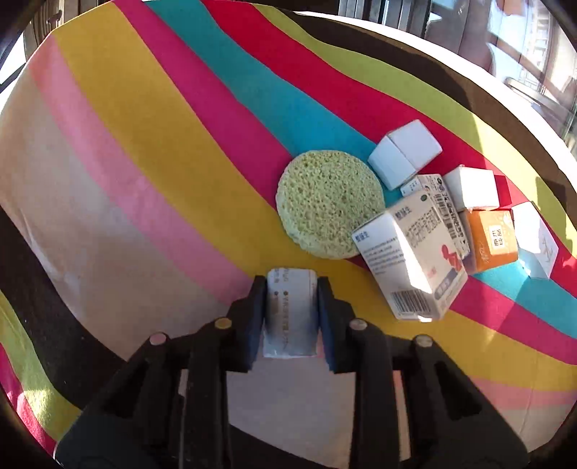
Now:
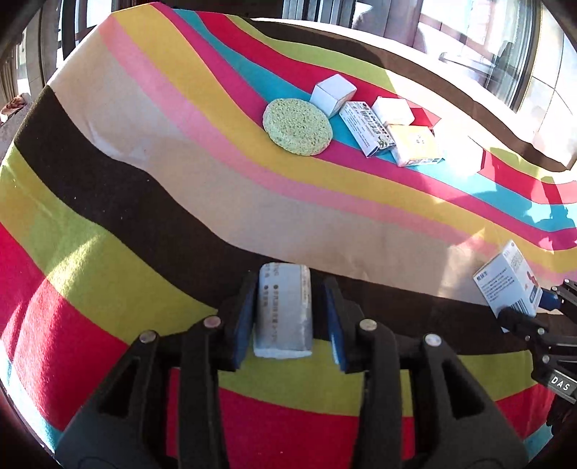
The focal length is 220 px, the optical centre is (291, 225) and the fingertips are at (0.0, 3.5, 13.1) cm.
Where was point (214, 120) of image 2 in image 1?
[182, 208]
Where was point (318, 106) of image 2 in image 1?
[375, 169]
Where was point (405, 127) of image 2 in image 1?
[484, 214]
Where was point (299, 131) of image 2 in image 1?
[330, 222]
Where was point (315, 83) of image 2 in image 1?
[384, 129]
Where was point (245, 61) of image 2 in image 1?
[271, 84]
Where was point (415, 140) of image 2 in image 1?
[493, 240]
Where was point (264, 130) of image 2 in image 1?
[278, 216]
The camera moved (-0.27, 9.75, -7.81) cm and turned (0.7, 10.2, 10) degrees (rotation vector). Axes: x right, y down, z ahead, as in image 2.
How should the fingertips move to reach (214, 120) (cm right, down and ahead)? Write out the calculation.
Match in image 1: (182, 208)
Lens distortion: too large to triangulate
Estimated depth ≈ 16.9 cm
Right of the camera ≈ -6.7 cm
Down from the camera ≈ -9.2 cm
From the fingertips = (right, down, depth) − fingertips = (-6.7, -9.2, 16.9) − (0.0, 3.5, 13.1) = (-6.7, -12.7, 3.8) cm
Between the fingers? no
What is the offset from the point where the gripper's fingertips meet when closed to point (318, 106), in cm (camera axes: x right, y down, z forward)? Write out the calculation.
Match in image 1: (375, 169)
Lens distortion: too large to triangulate
Estimated depth ≈ 23.5 cm
Right of the camera ≈ 3.3 cm
Down from the camera ≈ -14.2 cm
From the fingertips = (right, down, depth) − fingertips = (3.3, -14.2, 23.5) − (0.0, 3.5, 13.1) = (3.3, -17.7, 10.4) cm
Between the fingers? no
